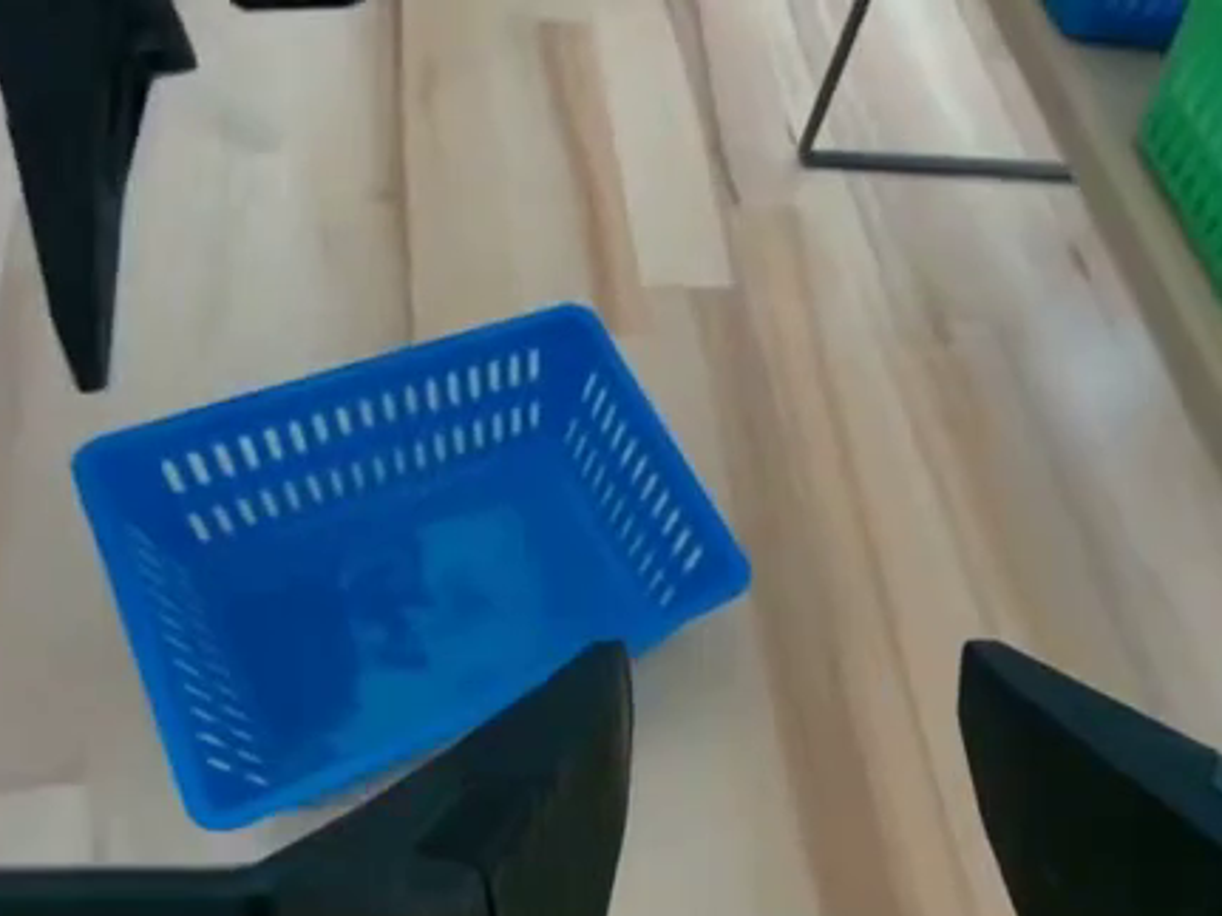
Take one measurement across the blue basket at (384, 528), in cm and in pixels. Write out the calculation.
Real size: about 15.1 cm
Edges: (130, 645), (685, 460)
Size in the image = sqrt((685 - 130)^2 + (645 - 460)^2) = 585 px
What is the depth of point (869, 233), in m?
0.433
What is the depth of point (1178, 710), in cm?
34.6
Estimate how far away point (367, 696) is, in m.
0.280
